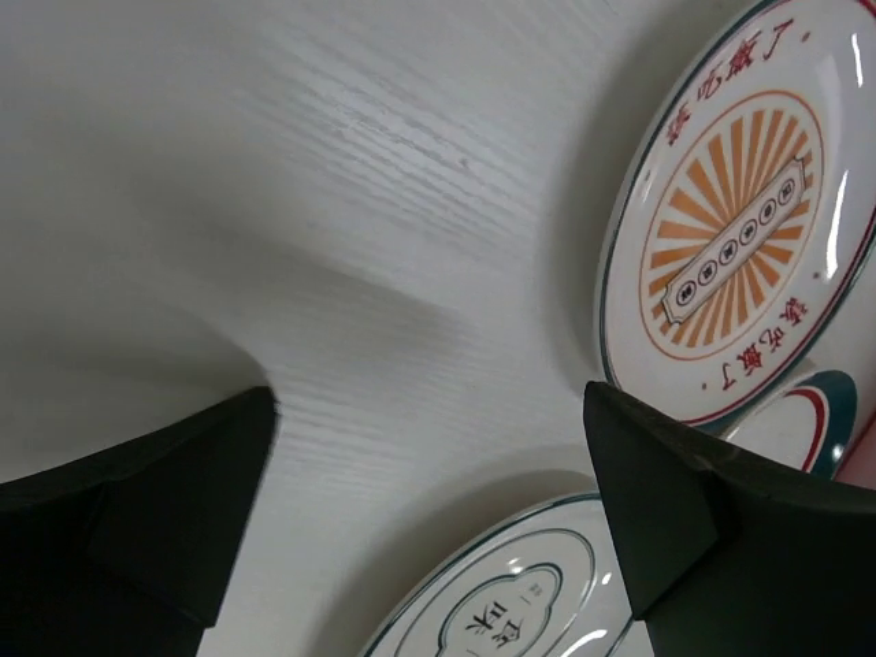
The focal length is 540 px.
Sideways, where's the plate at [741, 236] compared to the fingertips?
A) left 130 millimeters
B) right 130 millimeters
B
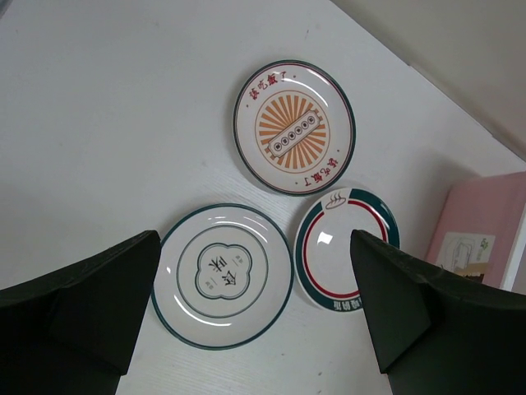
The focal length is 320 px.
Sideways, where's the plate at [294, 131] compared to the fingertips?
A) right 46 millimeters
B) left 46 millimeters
A
